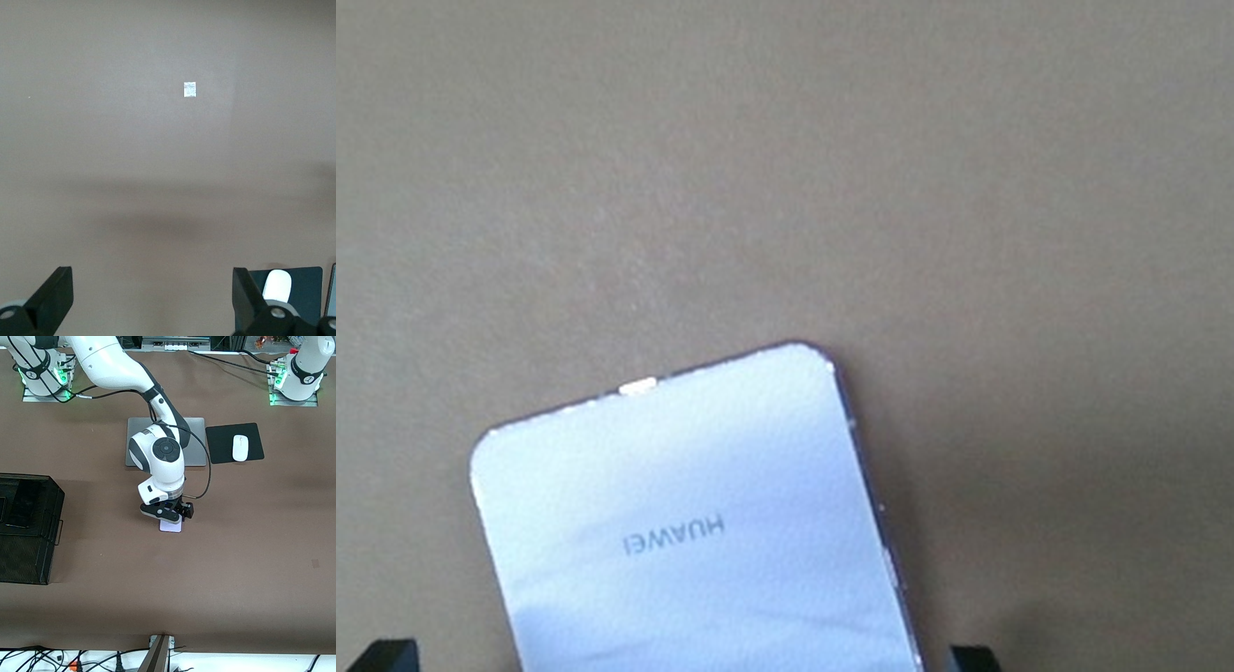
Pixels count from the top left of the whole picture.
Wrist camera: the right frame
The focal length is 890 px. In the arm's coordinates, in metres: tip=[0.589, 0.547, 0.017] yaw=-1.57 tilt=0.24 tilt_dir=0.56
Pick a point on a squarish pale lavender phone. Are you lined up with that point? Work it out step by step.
Squarish pale lavender phone: at (700, 595)
Spot straight below the gripper: (696, 659)
Gap right in the picture ≈ 0.001 m
Gap up in the picture ≈ 0.012 m
Picture right, in the arm's axes = (cos(yaw), sin(yaw)) = (cos(-1.57), sin(-1.57)) = (0.001, -1.000)
Picture up, in the arm's axes = (-sin(yaw), cos(yaw)) = (1.000, 0.001)
Move = gap right · picture right + gap up · picture up = 0.001 · (0.001, -1.000) + 0.012 · (1.000, 0.001) = (0.012, -0.001) m
Target = tip + move = (0.589, 0.547) + (0.012, -0.001) = (0.601, 0.546) m
Length of the move = √(0.012² + (-0.001)²) = 0.012 m
Lined up (within 0.02 m)? 0.012 < 0.02, so yes
